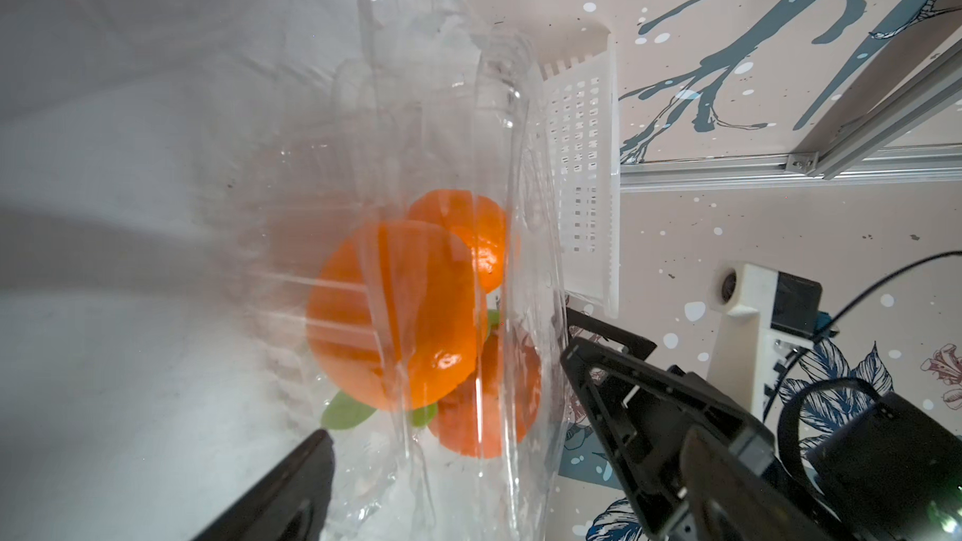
From the jaws, how far left or right is the white perforated basket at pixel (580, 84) in centimeters? 7.5 centimetres right or so.
What distance along the pointing axis separates the jaws from the white perforated basket in centimeters? Looks like 32.5 centimetres.
Vertical offset of the white perforated basket w.r.t. gripper axis, gripper frame. I need it in centimeters. Offset is 5.6 centimetres up.
